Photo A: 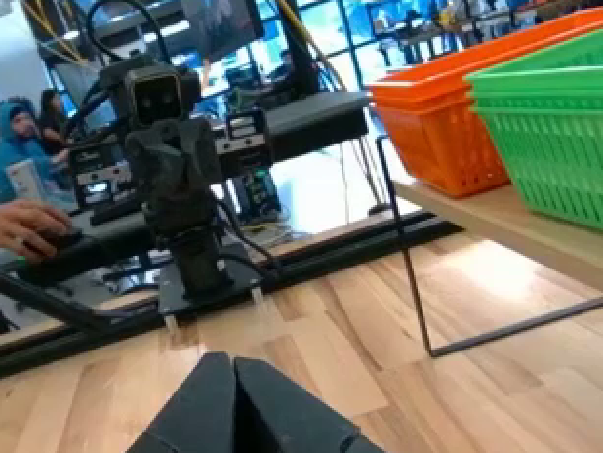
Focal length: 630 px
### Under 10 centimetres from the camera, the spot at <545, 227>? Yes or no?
no

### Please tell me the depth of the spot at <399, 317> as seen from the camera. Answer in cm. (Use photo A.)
61.4 centimetres

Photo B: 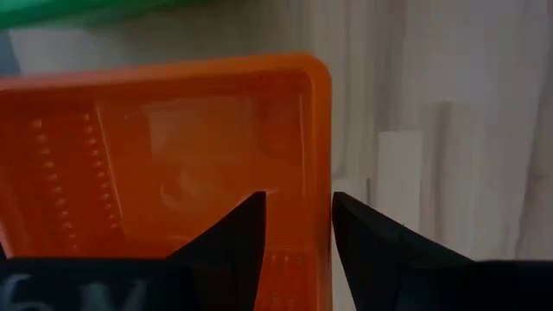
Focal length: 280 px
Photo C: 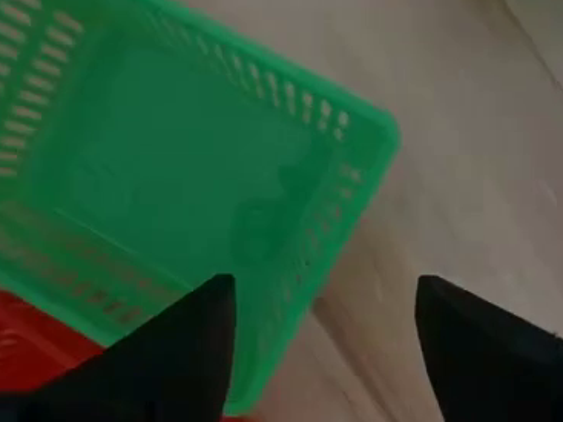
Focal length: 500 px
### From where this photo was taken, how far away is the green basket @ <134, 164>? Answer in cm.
22.3 centimetres

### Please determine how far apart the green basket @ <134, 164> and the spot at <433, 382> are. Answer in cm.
16.8 centimetres

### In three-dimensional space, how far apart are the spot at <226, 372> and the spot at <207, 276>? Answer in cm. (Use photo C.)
13.1 centimetres

